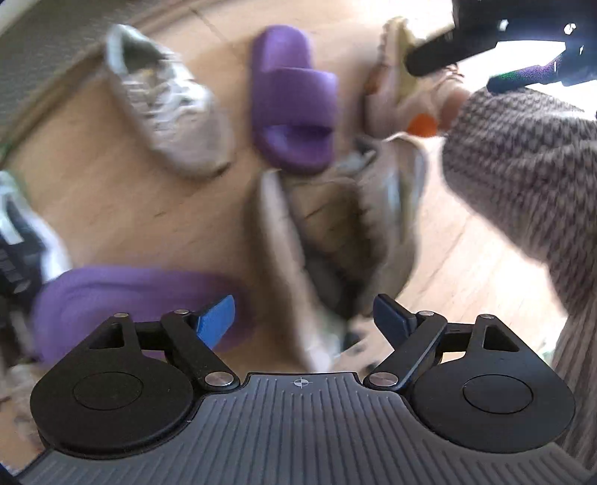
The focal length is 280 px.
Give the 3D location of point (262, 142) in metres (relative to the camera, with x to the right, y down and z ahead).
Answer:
(-0.052, -0.119, 0.334)

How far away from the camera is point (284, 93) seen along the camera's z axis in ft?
1.019

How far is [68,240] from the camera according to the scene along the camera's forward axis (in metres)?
0.269

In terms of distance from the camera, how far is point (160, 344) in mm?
85

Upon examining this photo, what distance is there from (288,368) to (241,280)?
0.135 metres

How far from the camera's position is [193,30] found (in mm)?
323

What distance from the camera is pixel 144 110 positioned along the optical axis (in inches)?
9.73

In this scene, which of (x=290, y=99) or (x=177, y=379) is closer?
(x=177, y=379)

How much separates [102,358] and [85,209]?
0.319 m

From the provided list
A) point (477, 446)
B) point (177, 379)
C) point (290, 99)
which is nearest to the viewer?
point (477, 446)

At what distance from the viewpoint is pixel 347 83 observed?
0.400 metres

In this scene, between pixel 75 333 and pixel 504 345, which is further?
pixel 75 333

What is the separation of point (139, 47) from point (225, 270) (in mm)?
303

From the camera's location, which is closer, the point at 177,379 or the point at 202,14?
the point at 177,379

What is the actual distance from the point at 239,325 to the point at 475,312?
44.9cm

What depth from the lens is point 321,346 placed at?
11.26 inches

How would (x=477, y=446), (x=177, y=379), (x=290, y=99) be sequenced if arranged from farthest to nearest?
1. (x=290, y=99)
2. (x=177, y=379)
3. (x=477, y=446)

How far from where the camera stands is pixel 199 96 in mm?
265

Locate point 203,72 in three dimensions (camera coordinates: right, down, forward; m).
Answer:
(-0.143, -0.236, 0.331)

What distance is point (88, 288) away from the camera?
209mm

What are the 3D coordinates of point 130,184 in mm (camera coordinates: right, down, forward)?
(-219, -68, 300)

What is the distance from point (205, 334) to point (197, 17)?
0.466m

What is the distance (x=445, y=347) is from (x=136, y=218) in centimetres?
34.3
